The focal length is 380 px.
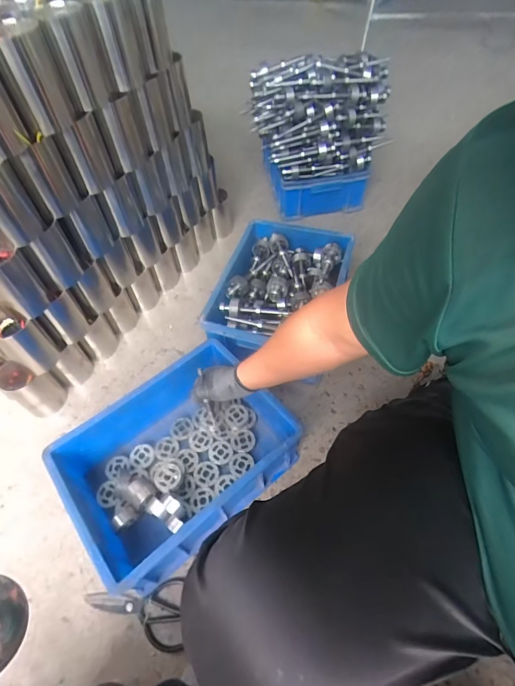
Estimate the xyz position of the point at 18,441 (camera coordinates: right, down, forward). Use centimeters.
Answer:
(-55.0, 22.6, 87.3)

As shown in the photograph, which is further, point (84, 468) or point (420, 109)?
point (420, 109)

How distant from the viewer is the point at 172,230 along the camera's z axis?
40.64 inches

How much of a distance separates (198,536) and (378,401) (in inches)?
18.72

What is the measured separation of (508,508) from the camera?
28.3 centimetres

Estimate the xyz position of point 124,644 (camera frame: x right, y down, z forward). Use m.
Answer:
(-0.225, 0.509, 0.640)

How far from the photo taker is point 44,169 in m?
0.660

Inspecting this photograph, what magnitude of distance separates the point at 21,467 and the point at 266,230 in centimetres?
83.1

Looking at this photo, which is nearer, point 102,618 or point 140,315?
point 102,618

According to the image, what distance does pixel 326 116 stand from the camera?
103.7 cm

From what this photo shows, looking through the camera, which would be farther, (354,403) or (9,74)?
(354,403)

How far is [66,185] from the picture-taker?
71.0cm

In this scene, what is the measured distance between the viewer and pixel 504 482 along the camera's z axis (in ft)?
0.926

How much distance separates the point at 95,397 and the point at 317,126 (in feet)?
3.065

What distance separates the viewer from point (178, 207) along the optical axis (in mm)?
1012

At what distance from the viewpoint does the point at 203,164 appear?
3.400 ft

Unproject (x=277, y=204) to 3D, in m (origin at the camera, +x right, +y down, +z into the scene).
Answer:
(0.069, -0.482, 1.322)

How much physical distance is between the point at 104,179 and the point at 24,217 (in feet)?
0.591

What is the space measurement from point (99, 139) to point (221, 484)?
0.707 metres

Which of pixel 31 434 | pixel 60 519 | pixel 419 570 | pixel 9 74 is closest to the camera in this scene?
pixel 419 570

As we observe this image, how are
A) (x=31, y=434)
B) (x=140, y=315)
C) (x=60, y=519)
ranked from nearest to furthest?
(x=60, y=519), (x=31, y=434), (x=140, y=315)

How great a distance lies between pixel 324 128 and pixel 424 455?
0.988m

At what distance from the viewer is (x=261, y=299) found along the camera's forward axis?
37.46 inches
